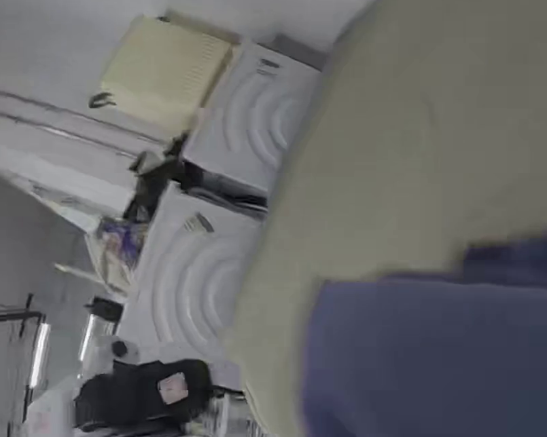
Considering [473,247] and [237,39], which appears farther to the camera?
[237,39]

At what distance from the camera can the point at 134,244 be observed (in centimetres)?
127.1

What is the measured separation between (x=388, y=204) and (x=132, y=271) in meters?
1.13

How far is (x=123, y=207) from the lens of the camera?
8.023 ft

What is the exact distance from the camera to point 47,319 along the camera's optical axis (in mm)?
5452

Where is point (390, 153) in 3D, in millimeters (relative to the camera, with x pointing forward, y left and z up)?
(320, -97, 58)

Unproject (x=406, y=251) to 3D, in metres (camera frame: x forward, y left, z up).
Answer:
(0.222, -0.079, -0.019)

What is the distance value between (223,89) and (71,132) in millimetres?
1235

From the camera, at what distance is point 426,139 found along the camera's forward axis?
25.7cm

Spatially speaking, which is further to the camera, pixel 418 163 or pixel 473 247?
pixel 418 163

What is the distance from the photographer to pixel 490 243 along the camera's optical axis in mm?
147

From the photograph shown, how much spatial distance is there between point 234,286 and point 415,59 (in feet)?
3.23

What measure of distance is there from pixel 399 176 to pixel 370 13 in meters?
0.85

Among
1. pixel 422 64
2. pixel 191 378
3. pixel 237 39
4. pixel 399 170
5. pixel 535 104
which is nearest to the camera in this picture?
pixel 535 104

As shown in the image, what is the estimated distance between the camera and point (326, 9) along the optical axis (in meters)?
1.31

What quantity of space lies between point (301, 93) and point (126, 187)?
1.17 metres

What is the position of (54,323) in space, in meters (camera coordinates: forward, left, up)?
(5.472, 3.542, -1.409)

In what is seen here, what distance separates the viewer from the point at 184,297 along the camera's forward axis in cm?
120.5

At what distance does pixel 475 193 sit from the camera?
0.566 ft

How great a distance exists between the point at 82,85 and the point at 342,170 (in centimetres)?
219.1

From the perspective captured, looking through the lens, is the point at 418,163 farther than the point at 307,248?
No

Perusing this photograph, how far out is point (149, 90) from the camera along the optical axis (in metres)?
1.48

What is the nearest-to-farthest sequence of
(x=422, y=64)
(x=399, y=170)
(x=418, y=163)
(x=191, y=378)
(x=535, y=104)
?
1. (x=535, y=104)
2. (x=191, y=378)
3. (x=418, y=163)
4. (x=399, y=170)
5. (x=422, y=64)
